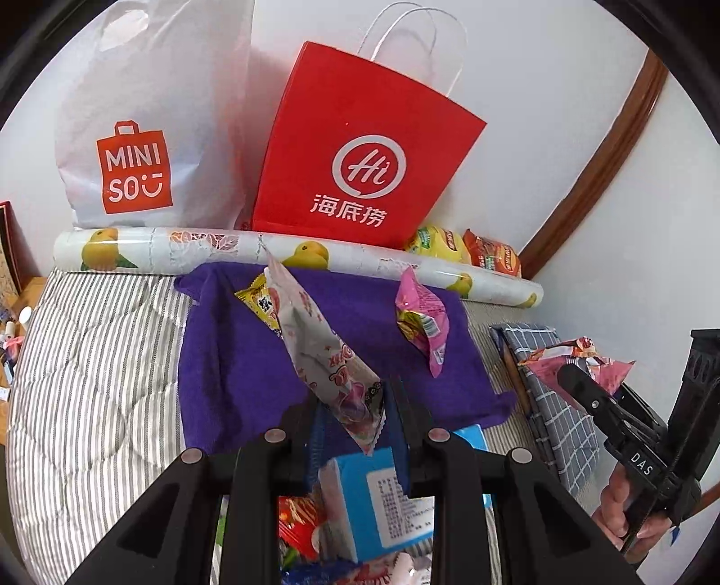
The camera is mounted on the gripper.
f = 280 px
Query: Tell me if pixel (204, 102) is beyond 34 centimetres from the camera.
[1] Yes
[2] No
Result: 2
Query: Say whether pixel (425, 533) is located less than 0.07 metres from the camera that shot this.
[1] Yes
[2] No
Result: 2
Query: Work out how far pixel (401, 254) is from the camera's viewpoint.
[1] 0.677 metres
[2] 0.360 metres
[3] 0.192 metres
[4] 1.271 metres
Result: 2
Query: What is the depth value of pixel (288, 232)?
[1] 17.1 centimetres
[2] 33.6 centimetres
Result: 2
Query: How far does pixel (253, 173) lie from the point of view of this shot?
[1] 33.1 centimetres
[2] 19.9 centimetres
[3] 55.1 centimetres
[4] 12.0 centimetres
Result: 1
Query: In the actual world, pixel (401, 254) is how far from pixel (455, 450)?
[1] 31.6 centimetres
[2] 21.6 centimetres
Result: 1
